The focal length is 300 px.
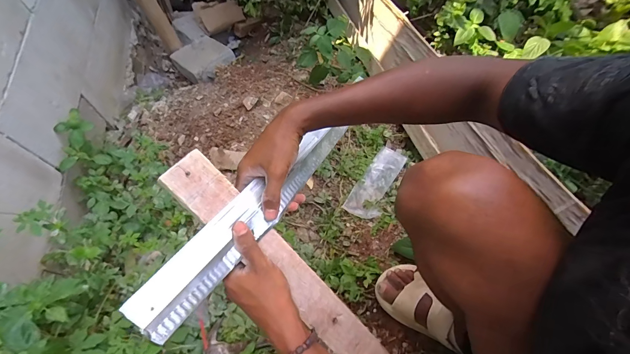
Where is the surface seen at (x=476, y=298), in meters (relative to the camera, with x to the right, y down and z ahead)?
(0.164, 0.123, 0.305)

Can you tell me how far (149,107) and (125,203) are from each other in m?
0.442

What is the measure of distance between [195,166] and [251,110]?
1.801 ft

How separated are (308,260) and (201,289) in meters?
0.425

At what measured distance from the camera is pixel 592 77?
0.262 metres

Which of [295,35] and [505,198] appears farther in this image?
[295,35]

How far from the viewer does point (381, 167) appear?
833 millimetres

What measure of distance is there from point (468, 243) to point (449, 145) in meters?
0.544

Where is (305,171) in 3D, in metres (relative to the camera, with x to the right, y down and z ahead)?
(-0.015, -0.008, 0.460)

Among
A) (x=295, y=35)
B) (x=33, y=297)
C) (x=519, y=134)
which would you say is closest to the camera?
(x=519, y=134)

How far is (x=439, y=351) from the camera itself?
0.599 metres

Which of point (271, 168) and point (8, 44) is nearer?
point (271, 168)

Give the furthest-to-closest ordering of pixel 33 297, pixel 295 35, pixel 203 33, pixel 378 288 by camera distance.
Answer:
pixel 203 33, pixel 295 35, pixel 378 288, pixel 33 297

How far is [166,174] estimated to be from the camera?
33.9 cm

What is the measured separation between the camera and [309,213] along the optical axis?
806 mm

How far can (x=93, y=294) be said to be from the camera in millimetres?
581

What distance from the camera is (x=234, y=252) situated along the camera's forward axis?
358 millimetres

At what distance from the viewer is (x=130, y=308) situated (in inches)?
11.92

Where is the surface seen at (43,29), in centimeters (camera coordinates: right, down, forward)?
(-69.2, -37.7, 76.4)

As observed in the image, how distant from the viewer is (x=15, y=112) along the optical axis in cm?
64.6

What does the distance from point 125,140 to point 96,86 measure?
0.181m

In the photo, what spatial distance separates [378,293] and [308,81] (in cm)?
65.1

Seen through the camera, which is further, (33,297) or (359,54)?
(359,54)
